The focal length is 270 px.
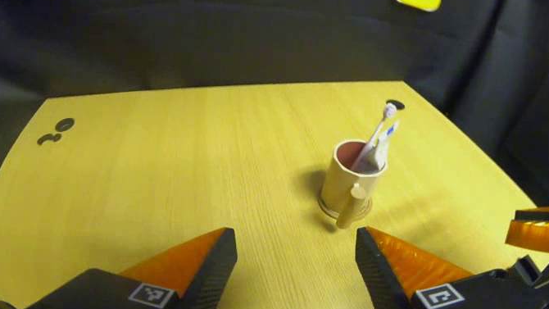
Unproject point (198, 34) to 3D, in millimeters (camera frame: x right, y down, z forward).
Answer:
(-169, -282, 489)

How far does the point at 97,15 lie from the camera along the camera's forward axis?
0.377 metres

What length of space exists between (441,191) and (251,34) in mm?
538

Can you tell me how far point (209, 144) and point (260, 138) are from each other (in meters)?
0.101

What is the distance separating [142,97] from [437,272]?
0.678 metres

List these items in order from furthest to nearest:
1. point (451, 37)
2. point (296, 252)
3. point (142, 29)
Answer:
1. point (451, 37)
2. point (142, 29)
3. point (296, 252)

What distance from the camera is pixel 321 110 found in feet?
1.985

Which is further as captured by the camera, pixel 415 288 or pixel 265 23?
pixel 265 23

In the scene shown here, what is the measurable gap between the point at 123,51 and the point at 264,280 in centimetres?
57.1

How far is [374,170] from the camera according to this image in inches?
12.79

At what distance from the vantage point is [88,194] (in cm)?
36.4

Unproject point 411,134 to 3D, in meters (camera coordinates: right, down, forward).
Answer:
(0.319, -0.046, 0.551)

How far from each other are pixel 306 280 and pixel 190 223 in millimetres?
183

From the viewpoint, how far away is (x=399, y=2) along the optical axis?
48.4 centimetres

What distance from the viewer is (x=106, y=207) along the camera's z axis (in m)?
0.354

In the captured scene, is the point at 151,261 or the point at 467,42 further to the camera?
the point at 467,42

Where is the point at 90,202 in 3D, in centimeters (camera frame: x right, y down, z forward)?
(-30.6, 10.4, 35.4)

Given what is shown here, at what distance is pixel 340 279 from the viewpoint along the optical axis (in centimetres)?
30.8

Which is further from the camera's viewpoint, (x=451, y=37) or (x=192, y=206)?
(x=451, y=37)

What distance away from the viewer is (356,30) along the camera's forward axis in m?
0.548

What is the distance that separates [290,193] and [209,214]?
0.440 feet

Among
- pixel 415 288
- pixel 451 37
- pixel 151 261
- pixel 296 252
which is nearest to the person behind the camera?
pixel 415 288

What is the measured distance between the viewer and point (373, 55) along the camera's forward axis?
2.041 feet
